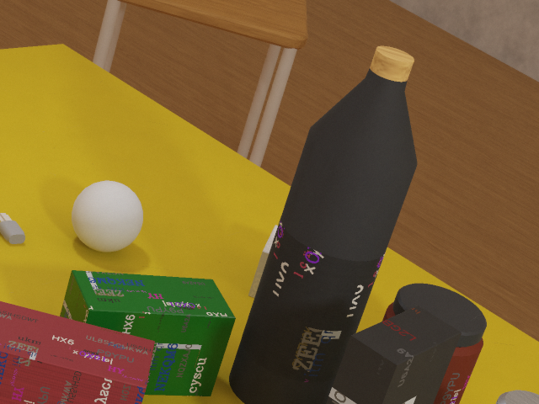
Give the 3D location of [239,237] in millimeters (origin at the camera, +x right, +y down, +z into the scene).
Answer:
(-31, 37, 1394)

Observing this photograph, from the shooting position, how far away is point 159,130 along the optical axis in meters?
1.586

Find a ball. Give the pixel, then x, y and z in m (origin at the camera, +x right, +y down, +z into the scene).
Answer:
(107, 216), at (-0.148, 0.013, 1.244)

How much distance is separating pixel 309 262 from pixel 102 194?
10.69 inches

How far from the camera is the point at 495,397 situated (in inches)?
49.23

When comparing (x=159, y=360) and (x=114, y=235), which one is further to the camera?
(x=114, y=235)

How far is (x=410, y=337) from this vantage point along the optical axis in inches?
36.51

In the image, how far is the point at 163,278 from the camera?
1.109 meters

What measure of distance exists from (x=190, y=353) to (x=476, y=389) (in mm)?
307

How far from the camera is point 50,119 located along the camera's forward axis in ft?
5.002

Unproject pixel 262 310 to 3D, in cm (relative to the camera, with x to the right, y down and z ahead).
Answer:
(-0.6, 8.7, 109.8)

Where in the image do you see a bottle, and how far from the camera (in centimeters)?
[329,241], 104.8 centimeters

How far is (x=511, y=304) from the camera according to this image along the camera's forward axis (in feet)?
10.127

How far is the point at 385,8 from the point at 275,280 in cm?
405.7

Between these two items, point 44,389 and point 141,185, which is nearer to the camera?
point 44,389

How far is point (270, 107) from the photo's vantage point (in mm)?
2919

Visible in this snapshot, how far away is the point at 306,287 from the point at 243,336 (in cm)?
9.1

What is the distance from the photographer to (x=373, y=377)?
0.903 meters

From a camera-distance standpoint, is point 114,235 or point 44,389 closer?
point 44,389
